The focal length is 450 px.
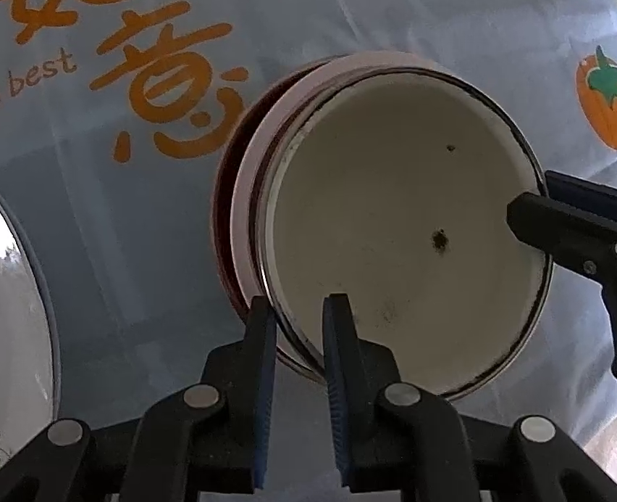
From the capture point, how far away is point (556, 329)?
0.247 metres

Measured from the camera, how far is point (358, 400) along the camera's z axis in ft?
0.272

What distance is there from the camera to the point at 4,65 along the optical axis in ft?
0.599

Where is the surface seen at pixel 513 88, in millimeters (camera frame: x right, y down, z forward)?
(133, -100, 250)

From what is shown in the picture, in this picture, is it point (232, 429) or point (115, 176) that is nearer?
point (232, 429)

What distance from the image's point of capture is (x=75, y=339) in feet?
0.614

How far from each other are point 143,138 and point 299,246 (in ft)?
0.333

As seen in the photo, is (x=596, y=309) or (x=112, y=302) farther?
(x=596, y=309)

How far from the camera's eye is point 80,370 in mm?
187

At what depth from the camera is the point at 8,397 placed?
155 millimetres

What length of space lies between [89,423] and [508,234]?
7.99 inches

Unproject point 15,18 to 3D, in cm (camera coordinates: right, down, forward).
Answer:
(-16.5, -12.5, 18.4)

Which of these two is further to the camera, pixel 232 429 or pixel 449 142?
pixel 449 142

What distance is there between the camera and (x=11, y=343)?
0.513 ft

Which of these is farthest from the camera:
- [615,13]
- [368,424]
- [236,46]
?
[615,13]

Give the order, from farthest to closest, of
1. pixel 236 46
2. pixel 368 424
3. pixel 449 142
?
pixel 236 46
pixel 449 142
pixel 368 424

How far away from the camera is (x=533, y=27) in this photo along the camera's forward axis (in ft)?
0.854

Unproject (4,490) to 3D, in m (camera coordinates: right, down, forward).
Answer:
(-0.050, 0.043, 0.054)

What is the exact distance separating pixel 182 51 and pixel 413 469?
21.2cm

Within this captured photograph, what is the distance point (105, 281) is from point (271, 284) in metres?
0.114

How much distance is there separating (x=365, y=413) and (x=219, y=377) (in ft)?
0.110

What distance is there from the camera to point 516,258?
0.501 ft

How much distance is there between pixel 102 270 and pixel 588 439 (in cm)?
32.5
